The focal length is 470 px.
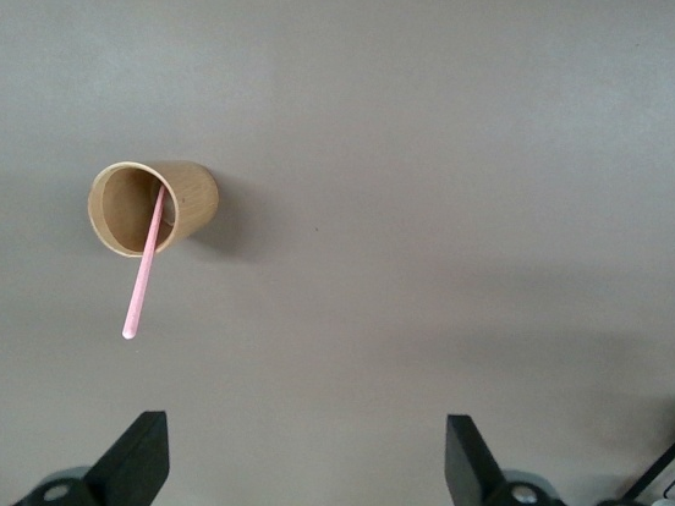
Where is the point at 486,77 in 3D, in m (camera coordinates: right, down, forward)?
(0.157, -0.185, 0.494)

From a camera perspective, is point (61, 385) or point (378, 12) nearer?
point (378, 12)

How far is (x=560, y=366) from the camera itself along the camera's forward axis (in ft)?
1.846

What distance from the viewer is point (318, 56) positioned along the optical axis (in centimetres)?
49.3

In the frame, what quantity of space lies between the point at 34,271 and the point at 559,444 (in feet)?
2.191

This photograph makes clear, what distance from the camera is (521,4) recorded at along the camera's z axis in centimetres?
47.8

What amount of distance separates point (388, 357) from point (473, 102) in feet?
0.999

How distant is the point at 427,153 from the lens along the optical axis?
51.2 centimetres

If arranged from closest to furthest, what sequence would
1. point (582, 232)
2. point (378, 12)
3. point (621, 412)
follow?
point (378, 12)
point (582, 232)
point (621, 412)

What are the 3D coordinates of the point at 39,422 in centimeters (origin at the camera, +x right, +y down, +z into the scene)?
(-37.3, 21.2, 59.2)

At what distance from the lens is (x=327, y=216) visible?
0.529 metres

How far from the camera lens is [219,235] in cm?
53.6

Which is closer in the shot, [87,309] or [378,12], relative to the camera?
[378,12]

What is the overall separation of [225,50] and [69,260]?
298 millimetres

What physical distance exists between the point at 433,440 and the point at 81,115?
21.92 inches

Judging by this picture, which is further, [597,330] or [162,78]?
[597,330]

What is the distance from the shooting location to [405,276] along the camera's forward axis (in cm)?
54.3

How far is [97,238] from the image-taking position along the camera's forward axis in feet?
1.770

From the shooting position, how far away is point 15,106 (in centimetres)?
50.9

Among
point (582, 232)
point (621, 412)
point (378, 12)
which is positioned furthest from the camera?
point (621, 412)

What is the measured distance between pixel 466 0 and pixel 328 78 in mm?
161

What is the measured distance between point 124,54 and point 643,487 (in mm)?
797

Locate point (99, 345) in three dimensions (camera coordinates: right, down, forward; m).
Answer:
(-0.285, 0.111, 0.568)
